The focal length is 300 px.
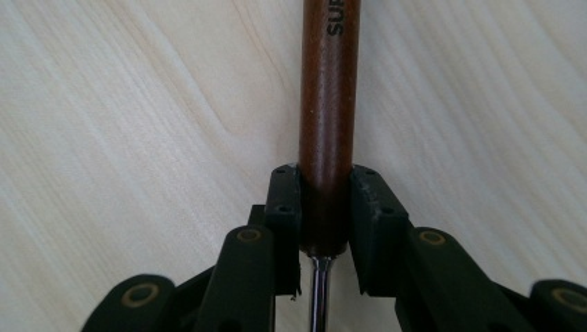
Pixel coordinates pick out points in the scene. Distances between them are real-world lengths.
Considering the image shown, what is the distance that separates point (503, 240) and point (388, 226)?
85mm

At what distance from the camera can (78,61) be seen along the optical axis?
0.388 ft

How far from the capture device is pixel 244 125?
4.70 inches

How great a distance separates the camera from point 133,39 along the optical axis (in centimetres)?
11.8

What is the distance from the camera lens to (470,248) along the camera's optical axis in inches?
4.80

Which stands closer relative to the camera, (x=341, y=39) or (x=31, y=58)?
(x=341, y=39)

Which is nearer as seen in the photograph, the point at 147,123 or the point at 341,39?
the point at 341,39

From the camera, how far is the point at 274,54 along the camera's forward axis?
0.386 feet

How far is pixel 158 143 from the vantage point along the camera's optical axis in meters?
0.120

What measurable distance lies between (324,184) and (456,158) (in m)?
0.066

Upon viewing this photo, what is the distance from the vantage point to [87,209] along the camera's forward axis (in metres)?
0.121

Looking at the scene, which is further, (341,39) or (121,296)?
(341,39)

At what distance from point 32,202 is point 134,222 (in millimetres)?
42

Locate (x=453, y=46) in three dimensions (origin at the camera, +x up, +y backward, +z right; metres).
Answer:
(0.047, -0.117, 0.063)

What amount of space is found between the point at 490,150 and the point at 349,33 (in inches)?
3.13

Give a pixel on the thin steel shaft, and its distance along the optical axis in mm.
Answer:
(317, 291), 88 mm

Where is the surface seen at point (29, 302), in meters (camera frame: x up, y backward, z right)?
(-0.056, -0.124, -0.109)

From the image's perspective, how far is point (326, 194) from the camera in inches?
3.38
